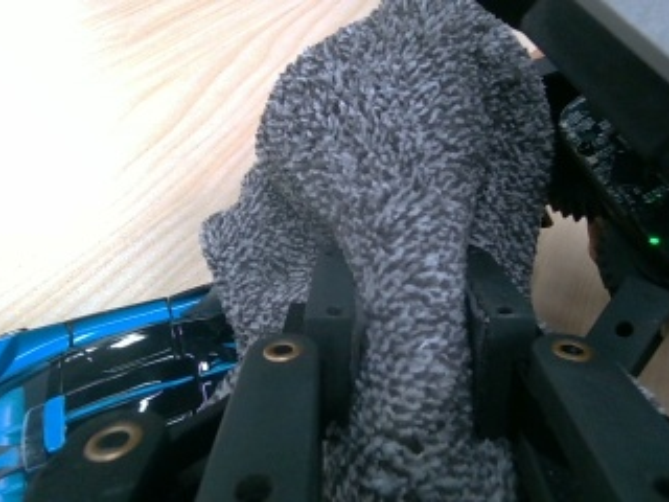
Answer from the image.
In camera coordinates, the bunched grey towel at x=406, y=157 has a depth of 8 centimetres.
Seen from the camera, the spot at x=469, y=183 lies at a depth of 8 centimetres.
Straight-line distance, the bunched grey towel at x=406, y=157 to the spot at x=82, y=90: 19 centimetres.
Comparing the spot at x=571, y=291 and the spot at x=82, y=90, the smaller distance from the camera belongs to the spot at x=571, y=291.
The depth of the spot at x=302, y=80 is 10 centimetres.
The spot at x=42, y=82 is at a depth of 22 centimetres.
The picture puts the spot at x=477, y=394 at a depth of 7 centimetres.
